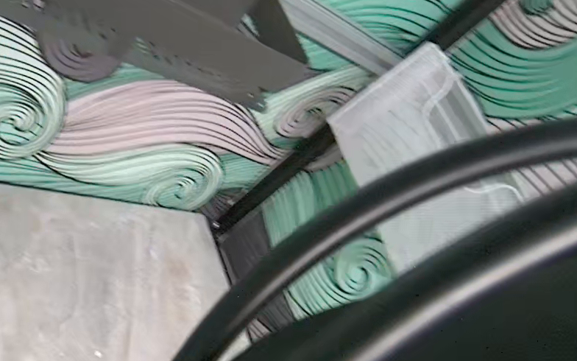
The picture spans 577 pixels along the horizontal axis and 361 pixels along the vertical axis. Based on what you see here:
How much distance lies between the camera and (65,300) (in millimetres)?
608

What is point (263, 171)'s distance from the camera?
966 millimetres

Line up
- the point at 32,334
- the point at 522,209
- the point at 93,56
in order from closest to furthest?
the point at 522,209 → the point at 32,334 → the point at 93,56

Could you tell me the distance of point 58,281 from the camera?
61.9 centimetres

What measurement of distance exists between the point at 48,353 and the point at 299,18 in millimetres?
488

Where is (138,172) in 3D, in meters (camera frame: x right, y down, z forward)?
(-0.241, -0.017, 0.802)

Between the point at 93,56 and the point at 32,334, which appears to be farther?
the point at 93,56

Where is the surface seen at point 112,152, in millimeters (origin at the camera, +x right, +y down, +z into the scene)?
(-265, -44, 740)

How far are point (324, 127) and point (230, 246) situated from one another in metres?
0.277

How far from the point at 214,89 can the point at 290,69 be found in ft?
0.237

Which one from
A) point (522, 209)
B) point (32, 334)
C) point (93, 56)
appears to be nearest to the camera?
point (522, 209)

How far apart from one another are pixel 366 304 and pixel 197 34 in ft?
1.304

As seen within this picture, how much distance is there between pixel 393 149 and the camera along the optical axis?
767 mm

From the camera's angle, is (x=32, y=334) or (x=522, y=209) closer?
(x=522, y=209)

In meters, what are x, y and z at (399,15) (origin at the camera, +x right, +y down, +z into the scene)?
(0.130, -0.196, 0.789)

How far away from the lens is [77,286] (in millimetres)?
639

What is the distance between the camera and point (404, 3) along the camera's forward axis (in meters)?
0.772

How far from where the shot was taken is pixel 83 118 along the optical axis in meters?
0.663

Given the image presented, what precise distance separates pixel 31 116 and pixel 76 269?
207mm

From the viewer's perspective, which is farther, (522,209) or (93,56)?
(93,56)

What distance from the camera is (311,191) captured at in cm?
93.4

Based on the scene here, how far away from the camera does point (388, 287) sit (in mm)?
69

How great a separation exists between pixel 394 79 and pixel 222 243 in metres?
0.426
